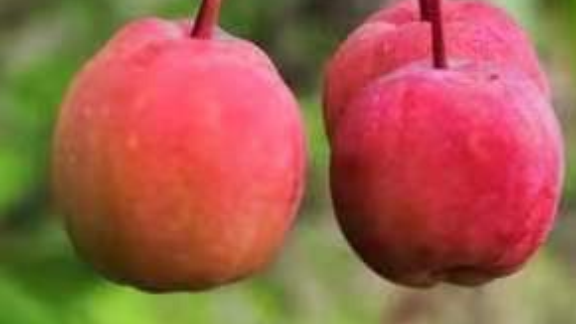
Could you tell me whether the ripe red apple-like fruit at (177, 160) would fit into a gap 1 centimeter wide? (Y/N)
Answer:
N
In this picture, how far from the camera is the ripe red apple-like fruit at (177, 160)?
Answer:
26.7 centimeters
